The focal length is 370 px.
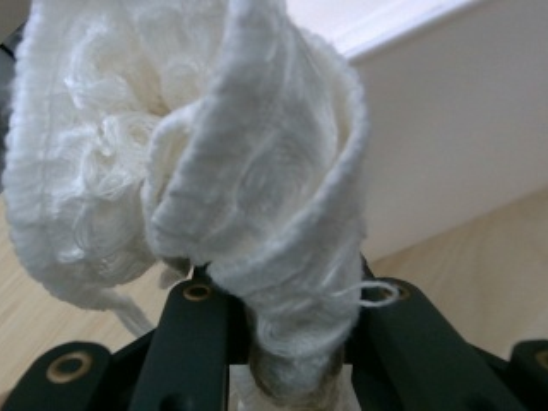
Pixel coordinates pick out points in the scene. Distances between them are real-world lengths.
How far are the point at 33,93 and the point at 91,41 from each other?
1.6 centimetres

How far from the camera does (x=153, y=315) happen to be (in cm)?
22.3

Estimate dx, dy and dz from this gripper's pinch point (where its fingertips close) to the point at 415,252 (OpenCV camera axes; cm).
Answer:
(7.3, 1.7, 8.7)

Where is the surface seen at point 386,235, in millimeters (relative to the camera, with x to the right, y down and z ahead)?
(54, 15, 187)

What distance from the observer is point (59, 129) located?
69 millimetres

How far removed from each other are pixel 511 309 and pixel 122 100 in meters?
0.19

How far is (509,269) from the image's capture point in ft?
0.61

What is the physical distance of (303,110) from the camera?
5.8 centimetres

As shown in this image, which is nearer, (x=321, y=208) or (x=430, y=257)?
(x=321, y=208)

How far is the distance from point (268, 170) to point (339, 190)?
0.47 inches

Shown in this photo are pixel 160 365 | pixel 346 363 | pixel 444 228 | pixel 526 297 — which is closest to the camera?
pixel 160 365

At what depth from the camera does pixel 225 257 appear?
6.8cm

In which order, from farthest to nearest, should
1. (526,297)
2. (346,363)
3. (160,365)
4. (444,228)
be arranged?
(444,228)
(526,297)
(346,363)
(160,365)

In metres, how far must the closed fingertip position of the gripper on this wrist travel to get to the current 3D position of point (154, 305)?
0.14

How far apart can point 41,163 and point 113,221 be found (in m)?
0.02

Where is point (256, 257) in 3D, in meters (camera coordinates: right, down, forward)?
(-0.003, 0.009, 0.064)

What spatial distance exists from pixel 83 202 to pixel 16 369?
0.775 feet

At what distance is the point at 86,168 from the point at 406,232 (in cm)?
16.0

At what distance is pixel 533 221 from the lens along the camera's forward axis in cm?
19.3

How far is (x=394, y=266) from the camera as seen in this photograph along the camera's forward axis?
0.657 ft

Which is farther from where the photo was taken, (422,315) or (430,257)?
(430,257)

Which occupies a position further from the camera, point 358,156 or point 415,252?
point 415,252

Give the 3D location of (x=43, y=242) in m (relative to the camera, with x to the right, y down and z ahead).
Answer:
(-0.046, 0.007, 0.071)

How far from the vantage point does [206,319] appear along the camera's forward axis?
6.6cm

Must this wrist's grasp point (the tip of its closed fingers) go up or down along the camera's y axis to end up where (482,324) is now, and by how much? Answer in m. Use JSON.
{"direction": "down", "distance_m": 0.047}

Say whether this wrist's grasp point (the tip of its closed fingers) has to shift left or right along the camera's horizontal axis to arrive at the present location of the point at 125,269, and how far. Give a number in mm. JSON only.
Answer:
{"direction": "left", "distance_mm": 33}

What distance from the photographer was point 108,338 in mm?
224
